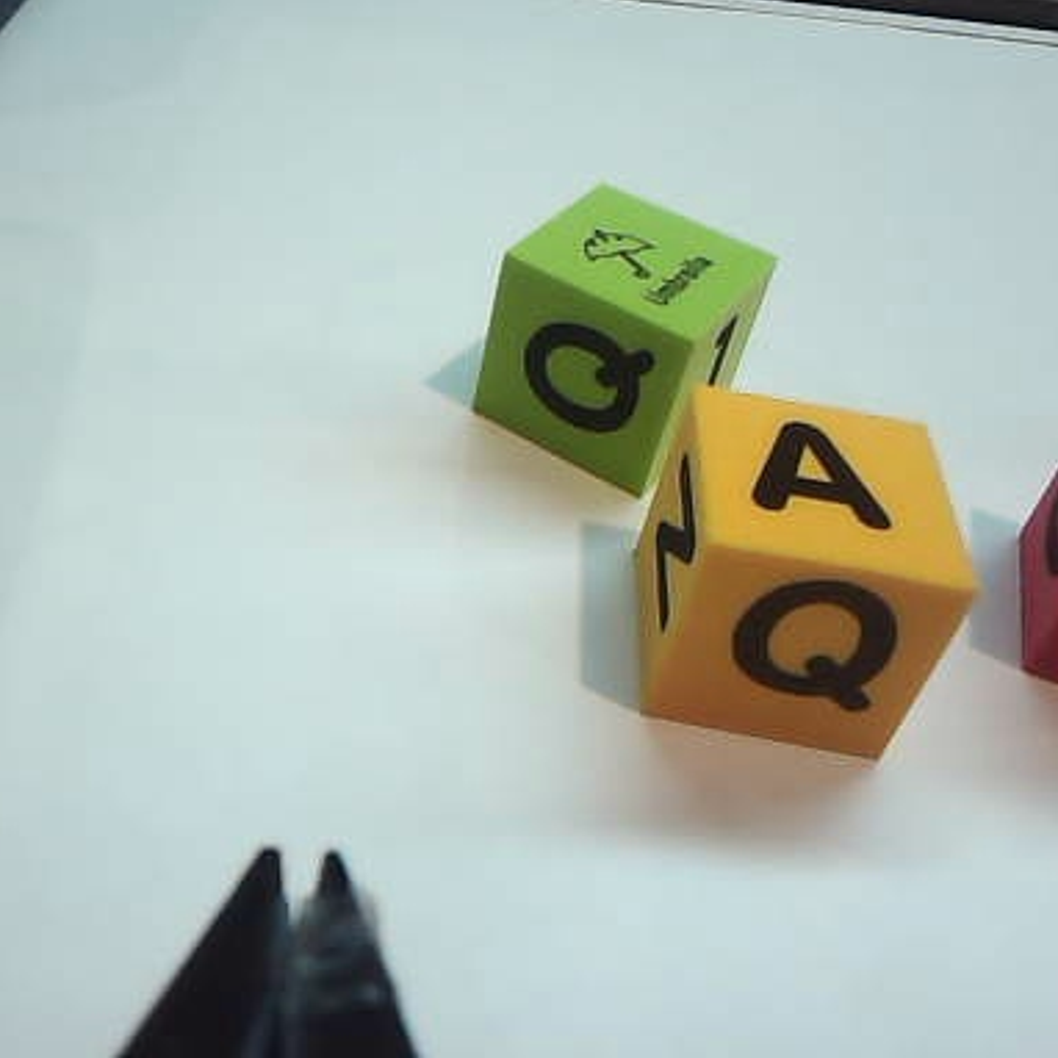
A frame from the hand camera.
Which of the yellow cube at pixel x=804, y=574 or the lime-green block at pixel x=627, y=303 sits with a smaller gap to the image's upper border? the lime-green block
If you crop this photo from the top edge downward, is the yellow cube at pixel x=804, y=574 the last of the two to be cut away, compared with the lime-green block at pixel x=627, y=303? yes
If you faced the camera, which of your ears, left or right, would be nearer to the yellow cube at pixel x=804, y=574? left
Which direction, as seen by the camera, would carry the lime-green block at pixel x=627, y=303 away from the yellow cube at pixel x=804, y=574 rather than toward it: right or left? left
